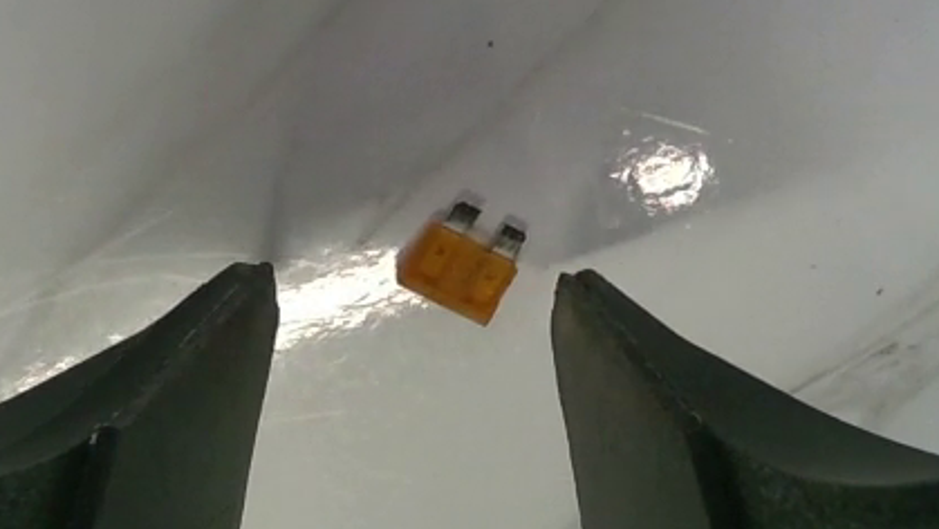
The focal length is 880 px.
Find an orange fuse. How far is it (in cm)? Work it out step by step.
Position in the image: (460, 261)
Opposite edges: (418, 234), (511, 278)
Span in the image = sqrt((511 - 418)^2 + (278 - 234)^2) = 103 px
Physical span ≈ 1.9 cm
Distance from the camera = focal length * physical span / span in the image = 880 * 1.9 / 103 = 16.2 cm
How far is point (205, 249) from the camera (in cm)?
15.7
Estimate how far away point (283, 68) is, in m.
0.144
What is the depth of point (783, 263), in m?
0.163
